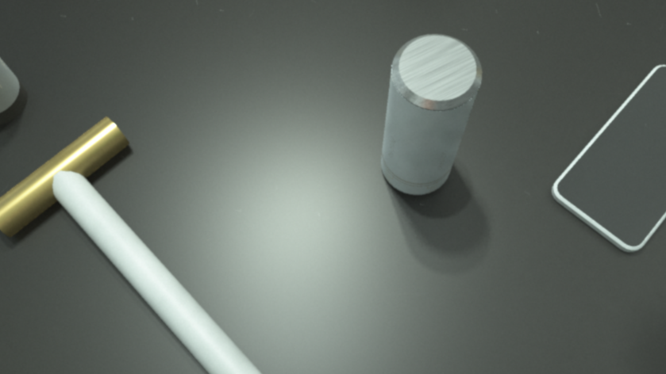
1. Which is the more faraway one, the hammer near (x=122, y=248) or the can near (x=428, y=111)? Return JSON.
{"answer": "hammer"}
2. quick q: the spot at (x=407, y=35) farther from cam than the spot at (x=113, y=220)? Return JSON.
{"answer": true}
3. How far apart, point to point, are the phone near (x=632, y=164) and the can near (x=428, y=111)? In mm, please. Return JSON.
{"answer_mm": 207}
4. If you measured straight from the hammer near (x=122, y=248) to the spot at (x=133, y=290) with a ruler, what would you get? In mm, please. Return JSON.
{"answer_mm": 35}
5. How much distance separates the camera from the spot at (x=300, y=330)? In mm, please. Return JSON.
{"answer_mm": 455}
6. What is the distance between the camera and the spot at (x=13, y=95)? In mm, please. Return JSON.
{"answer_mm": 513}
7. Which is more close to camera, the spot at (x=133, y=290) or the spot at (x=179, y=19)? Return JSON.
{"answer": "spot at (x=133, y=290)"}
